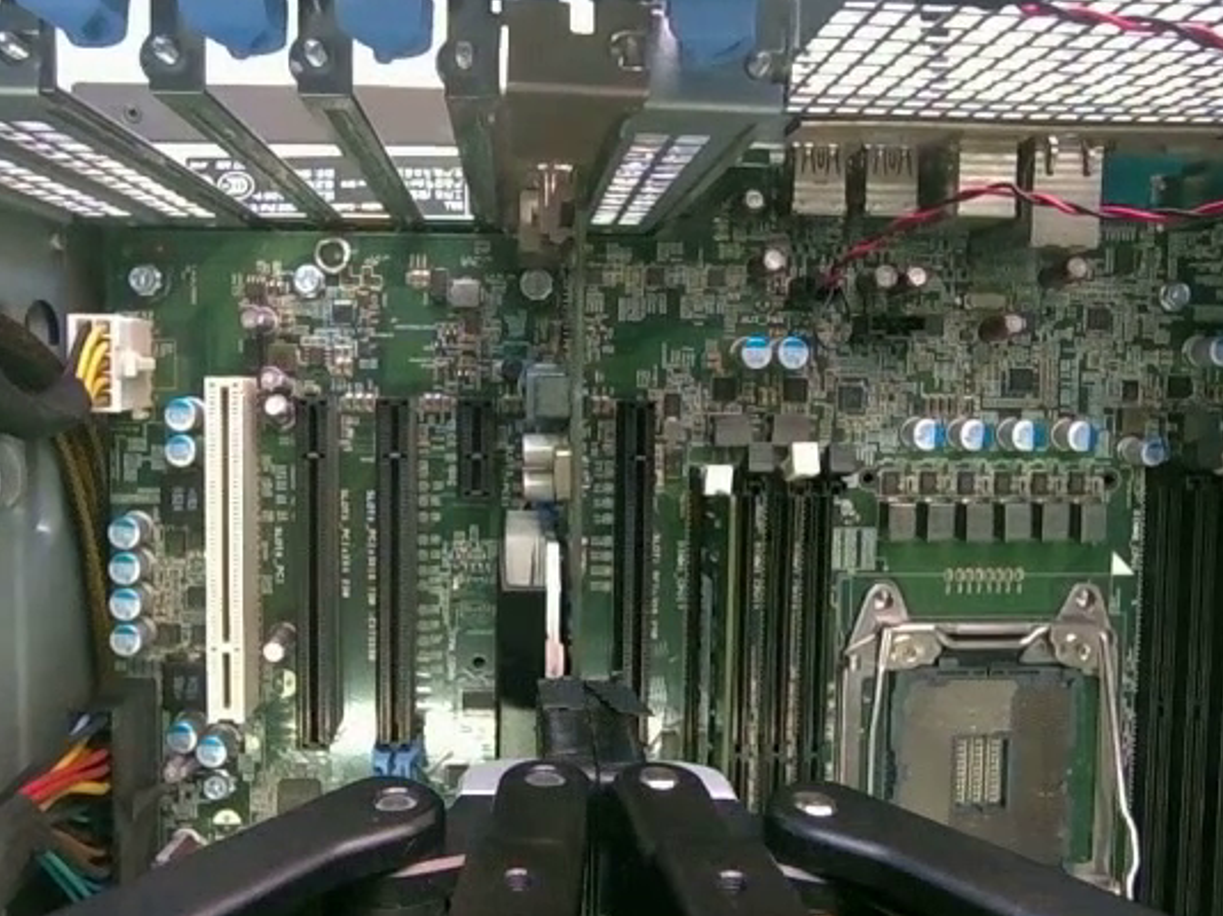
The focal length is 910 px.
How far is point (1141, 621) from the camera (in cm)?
24.2
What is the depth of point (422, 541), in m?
0.235
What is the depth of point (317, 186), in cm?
18.7
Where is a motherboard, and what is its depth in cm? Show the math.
Pixel: (440, 470)
Edges: (113, 478), (1151, 538)
Size in pixels = √((1151 - 113)² + (538 - 478)²) = 1040 px
True size ≈ 27.6 cm
Depth = focal length · true size / size in pixels = 910 · 27.6 / 1040 = 24.1 cm
